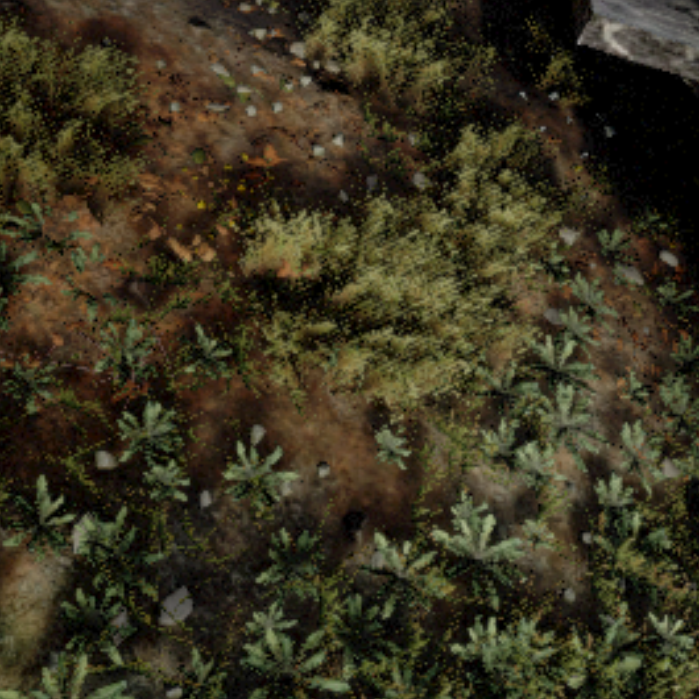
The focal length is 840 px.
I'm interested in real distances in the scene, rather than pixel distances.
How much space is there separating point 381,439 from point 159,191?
1403mm

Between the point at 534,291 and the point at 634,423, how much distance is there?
79 centimetres

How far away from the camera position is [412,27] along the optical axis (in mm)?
4910

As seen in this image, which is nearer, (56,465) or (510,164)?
(56,465)

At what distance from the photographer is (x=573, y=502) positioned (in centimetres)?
375

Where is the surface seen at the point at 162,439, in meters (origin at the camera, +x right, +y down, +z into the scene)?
(-0.68, 0.33, 2.98)

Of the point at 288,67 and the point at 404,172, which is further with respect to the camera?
the point at 288,67

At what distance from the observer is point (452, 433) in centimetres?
359

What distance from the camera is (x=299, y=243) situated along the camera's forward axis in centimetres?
348

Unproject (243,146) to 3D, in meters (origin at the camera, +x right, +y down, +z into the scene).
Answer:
(-0.51, -0.94, 3.94)

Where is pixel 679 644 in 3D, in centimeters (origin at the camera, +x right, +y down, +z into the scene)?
(136, 124, 360)

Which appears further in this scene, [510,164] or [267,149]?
[510,164]

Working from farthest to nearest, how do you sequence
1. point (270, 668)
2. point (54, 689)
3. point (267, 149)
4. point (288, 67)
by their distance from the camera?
point (288, 67) > point (267, 149) > point (270, 668) > point (54, 689)

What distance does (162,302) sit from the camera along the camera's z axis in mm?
3325

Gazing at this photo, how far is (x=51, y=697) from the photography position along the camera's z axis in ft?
8.21

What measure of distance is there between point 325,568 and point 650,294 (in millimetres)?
2456

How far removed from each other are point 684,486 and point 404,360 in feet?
4.85

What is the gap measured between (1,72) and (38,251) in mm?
773

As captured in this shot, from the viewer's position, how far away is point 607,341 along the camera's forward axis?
4.28m

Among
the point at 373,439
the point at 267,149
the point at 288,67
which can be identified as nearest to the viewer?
the point at 373,439

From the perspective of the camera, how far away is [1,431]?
2.84 metres

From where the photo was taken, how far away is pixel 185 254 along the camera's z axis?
10.9 feet

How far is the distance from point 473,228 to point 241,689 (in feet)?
7.58
